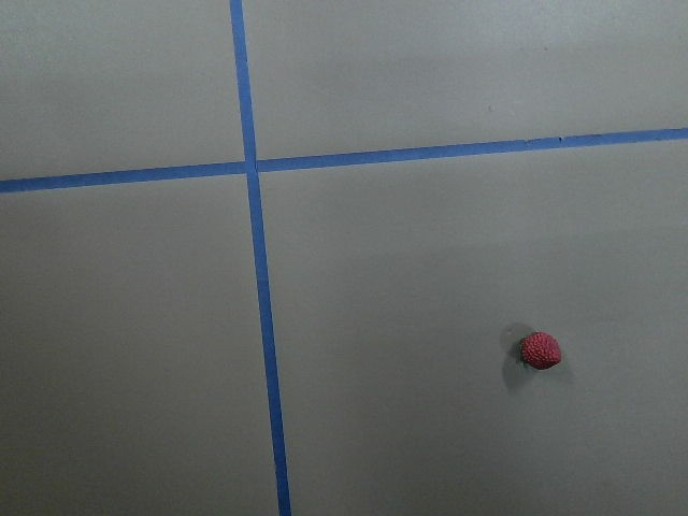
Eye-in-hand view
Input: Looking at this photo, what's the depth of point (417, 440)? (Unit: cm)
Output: 42.9 centimetres
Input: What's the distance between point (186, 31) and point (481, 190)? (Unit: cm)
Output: 27.8 centimetres
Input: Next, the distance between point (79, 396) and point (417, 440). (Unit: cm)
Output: 28.4 centimetres
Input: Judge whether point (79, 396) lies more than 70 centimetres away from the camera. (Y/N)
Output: N
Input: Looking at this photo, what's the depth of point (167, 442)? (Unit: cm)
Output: 41.4 centimetres
